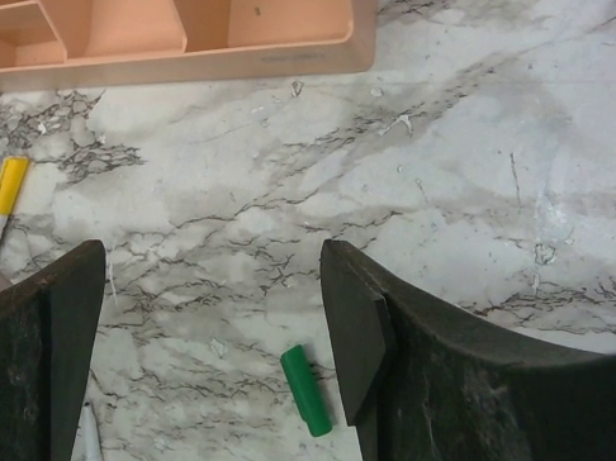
Looking at this photo, which side of the green cap seen at (306, 389) holds the yellow-capped pen seen at (5, 199), right or left? Left.
Tearing strips off a print of this image starting at its top, which of the green cap seen at (306, 389) or the yellow-capped pen seen at (5, 199) is torn away first? The yellow-capped pen.
An arm moving in from the image's left side grabs the first object it reaches horizontally. Which is it, the yellow-capped pen seen at (5, 199) or the green cap seen at (306, 389)? The yellow-capped pen.
Suppose the photo is turned upside down. Does the yellow-capped pen seen at (5, 199) end up nearer the bottom than the green cap seen at (306, 389)? Yes.
